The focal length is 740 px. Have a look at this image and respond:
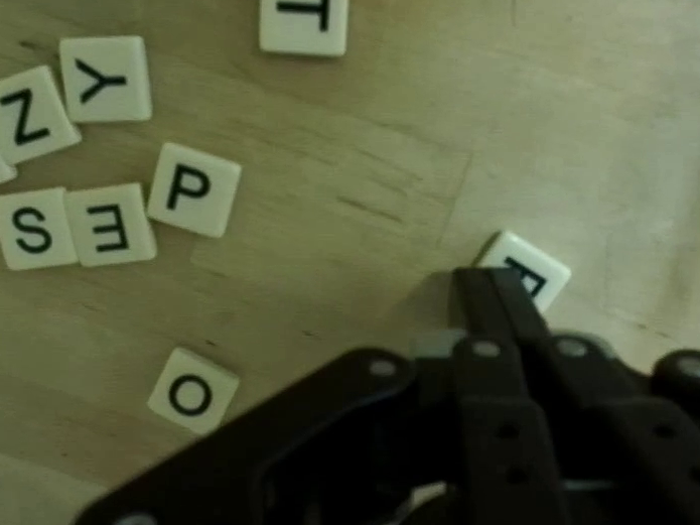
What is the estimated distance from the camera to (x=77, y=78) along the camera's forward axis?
165 millimetres

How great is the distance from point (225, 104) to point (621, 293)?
0.335 ft

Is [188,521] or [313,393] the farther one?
[313,393]

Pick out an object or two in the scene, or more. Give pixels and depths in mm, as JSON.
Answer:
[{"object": "cream letter tile", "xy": [551, 271], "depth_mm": 173}]

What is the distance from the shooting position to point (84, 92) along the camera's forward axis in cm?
16.6

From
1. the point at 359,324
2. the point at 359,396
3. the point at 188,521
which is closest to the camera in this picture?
the point at 188,521

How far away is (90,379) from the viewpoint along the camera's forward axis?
193 millimetres

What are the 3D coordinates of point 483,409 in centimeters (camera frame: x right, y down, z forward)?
(1.8, 2.0, 10.2)

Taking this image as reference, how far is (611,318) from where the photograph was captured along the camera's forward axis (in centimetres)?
17.5

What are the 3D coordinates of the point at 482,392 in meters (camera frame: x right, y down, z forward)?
(0.020, 0.019, 0.109)

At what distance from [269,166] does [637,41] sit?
0.09 metres

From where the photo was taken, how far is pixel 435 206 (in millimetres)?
171

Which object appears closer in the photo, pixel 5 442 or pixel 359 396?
pixel 359 396

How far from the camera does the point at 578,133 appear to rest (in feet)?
0.54

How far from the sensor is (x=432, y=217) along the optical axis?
17.2 cm

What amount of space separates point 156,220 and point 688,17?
0.13 meters

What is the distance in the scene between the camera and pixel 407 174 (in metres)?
0.17

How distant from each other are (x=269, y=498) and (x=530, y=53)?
110 millimetres
